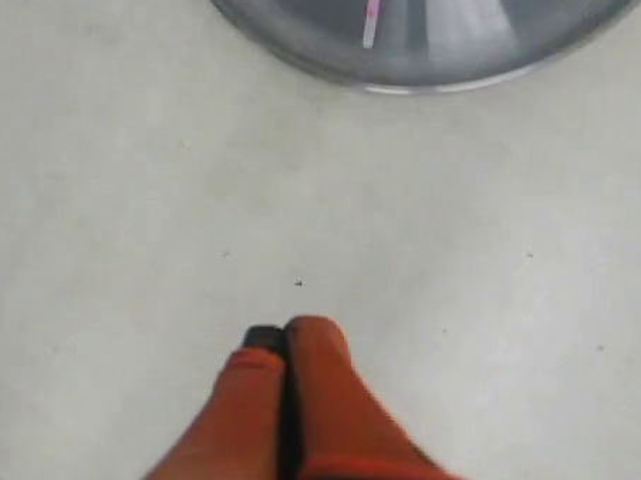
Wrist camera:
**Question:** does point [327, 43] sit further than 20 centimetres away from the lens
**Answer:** Yes

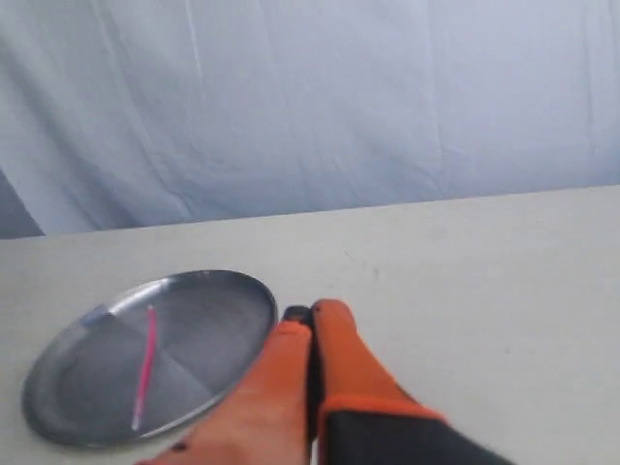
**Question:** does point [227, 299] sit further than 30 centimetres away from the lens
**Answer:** Yes

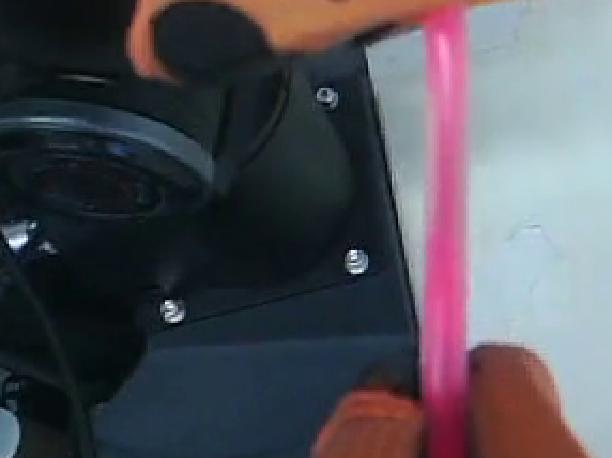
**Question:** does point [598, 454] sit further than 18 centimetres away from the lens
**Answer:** Yes

